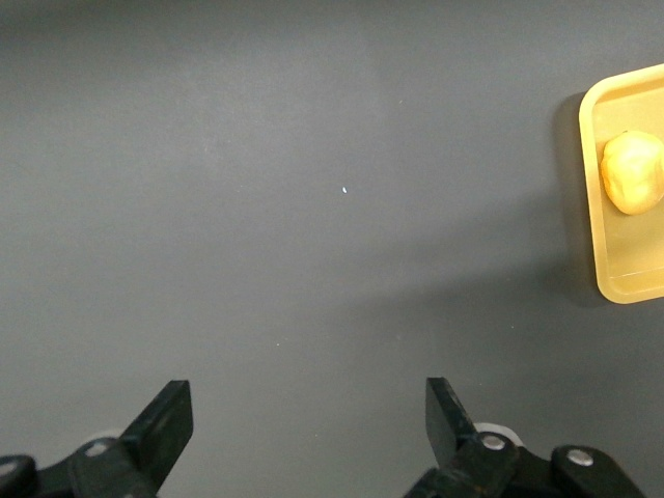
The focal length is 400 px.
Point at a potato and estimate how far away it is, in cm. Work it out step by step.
Position in the image: (631, 171)
Opposite edges: (631, 131), (631, 214)
Span in the image = 214 - 131 = 83 px
True span ≈ 9.1 cm
Distance from the camera = focal length × true span / span in the image = 400 × 9.1 / 83 = 43.9 cm
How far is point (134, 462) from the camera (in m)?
0.11
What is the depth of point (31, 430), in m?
0.57
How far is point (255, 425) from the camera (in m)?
0.56
